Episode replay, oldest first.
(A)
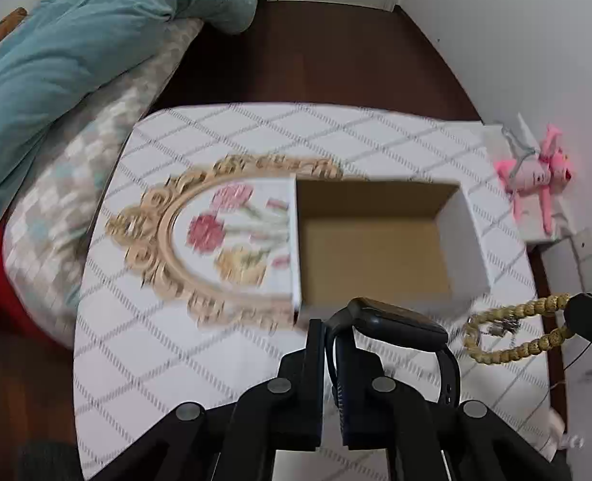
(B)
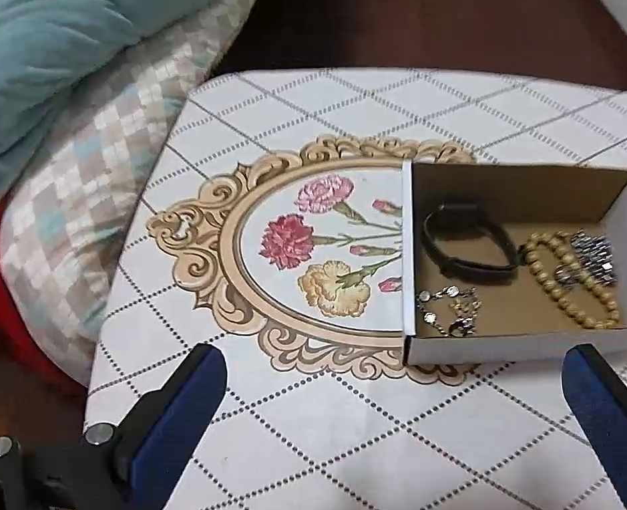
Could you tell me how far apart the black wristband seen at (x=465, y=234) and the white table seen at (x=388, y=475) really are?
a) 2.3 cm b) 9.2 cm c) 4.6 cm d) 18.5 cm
d) 18.5 cm
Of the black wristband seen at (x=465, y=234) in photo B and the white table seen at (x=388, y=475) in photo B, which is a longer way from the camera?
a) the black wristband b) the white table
a) the black wristband
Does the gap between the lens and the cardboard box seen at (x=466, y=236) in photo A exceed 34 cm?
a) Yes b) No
b) No
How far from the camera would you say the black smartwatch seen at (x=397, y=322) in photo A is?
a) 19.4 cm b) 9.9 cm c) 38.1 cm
b) 9.9 cm
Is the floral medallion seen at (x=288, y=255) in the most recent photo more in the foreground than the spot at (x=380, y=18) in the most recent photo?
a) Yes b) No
a) Yes
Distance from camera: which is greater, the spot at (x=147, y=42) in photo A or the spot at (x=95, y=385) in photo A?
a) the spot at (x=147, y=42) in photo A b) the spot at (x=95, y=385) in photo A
a) the spot at (x=147, y=42) in photo A
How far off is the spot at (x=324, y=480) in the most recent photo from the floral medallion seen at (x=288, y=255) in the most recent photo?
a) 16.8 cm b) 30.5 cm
a) 16.8 cm
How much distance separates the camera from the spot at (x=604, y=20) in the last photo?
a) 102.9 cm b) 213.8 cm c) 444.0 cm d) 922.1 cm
a) 102.9 cm
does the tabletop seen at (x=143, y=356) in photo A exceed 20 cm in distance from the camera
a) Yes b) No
a) Yes
